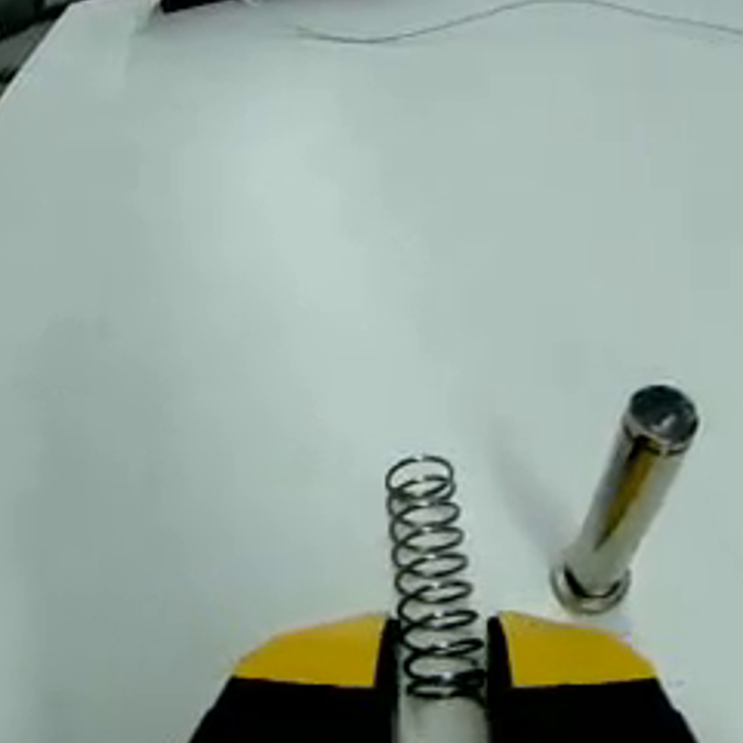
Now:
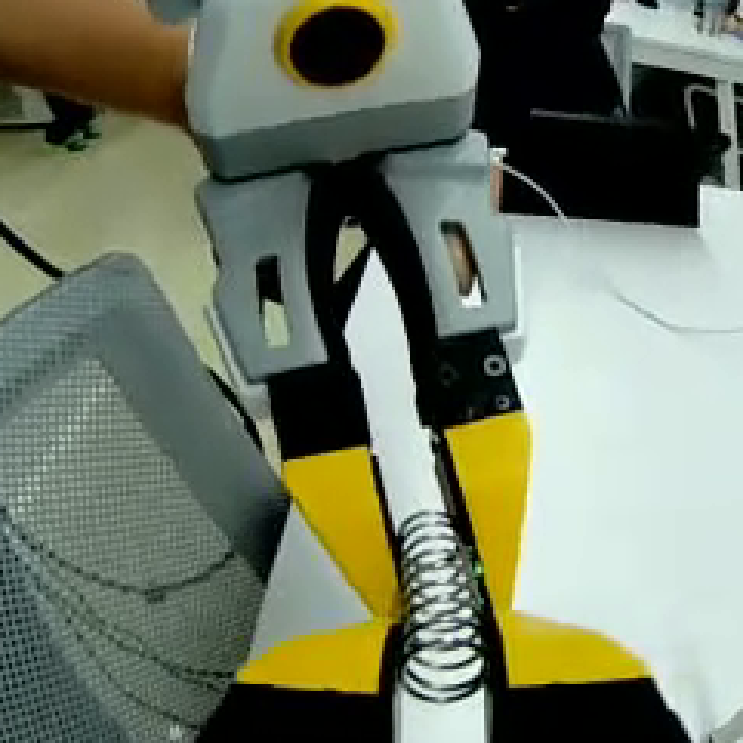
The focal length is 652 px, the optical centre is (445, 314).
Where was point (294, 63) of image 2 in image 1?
moved
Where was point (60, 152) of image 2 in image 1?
out of view
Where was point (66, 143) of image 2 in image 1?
out of view
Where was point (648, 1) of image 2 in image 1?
out of view
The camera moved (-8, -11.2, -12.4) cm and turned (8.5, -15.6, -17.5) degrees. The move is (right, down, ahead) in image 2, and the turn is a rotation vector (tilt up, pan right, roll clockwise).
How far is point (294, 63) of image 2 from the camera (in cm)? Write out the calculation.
Match in image 1: it moved, so can't triangulate
Depth ≈ 14.1 cm
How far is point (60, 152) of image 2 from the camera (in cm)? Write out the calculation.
Match in image 1: out of view, so can't triangulate
Depth ≈ 281.0 cm
